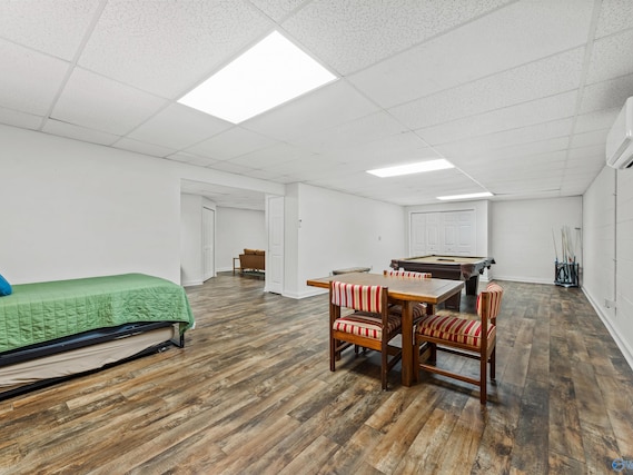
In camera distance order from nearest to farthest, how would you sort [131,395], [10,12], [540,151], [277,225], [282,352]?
[10,12]
[131,395]
[282,352]
[540,151]
[277,225]

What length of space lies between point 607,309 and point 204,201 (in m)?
8.21

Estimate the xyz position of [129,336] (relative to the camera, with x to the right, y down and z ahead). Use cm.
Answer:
(-178, 94, 268)

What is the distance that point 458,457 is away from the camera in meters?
1.61

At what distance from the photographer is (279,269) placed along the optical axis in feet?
19.9

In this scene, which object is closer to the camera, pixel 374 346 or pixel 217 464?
pixel 217 464

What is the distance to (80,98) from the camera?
221 cm

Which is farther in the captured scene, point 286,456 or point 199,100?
point 199,100

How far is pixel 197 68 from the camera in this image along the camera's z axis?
184cm

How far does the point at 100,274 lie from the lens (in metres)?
3.32

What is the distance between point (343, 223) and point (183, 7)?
577 cm

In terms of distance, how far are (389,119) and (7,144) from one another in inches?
147

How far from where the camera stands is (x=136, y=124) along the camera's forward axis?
8.92 feet

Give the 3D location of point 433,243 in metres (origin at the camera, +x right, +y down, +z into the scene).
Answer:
(3.61, 0.17, 9.36)

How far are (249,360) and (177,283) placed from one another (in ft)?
6.40

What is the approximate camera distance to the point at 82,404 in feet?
6.53

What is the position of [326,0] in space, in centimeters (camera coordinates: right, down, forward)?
(4, -109, 135)

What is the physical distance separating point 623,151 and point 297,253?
14.4ft

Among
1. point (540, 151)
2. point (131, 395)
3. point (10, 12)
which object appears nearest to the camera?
point (10, 12)

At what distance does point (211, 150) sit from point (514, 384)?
151 inches

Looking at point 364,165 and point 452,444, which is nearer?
point 452,444

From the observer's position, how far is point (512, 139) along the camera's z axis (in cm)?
329

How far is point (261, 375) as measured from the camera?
8.16 ft
